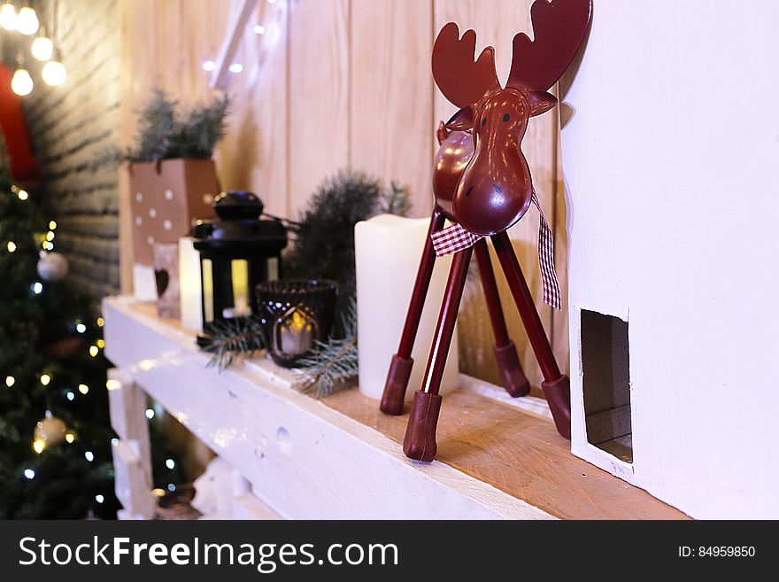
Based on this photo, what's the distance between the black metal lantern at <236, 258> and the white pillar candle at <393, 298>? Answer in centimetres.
22.6 cm

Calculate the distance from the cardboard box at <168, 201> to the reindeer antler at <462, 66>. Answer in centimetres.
59.1 cm

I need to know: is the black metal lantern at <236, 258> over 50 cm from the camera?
yes

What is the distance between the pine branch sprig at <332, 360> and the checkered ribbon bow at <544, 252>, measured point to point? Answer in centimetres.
24.6 cm

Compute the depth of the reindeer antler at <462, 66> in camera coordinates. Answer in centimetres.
67.6 cm

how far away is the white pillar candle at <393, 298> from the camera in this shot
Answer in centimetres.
77.4 cm

